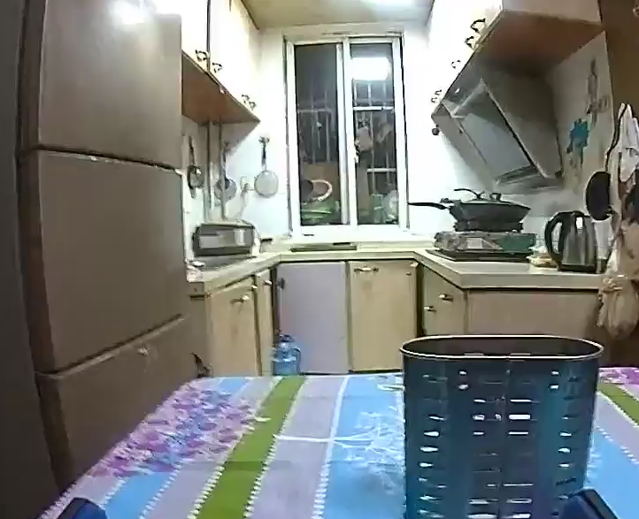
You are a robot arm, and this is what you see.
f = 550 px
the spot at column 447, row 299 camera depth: 190.5 cm.
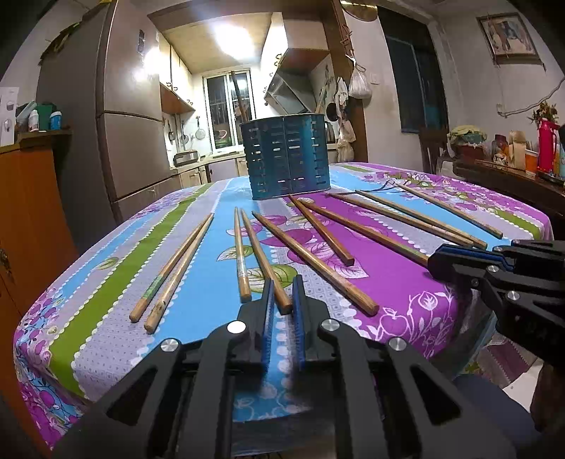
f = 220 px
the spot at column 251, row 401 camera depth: 7.1 cm.
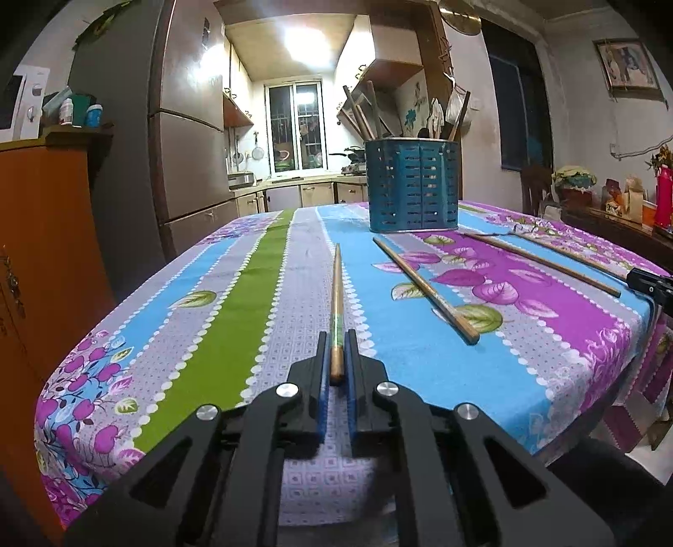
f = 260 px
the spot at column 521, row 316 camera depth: 14.0 cm.
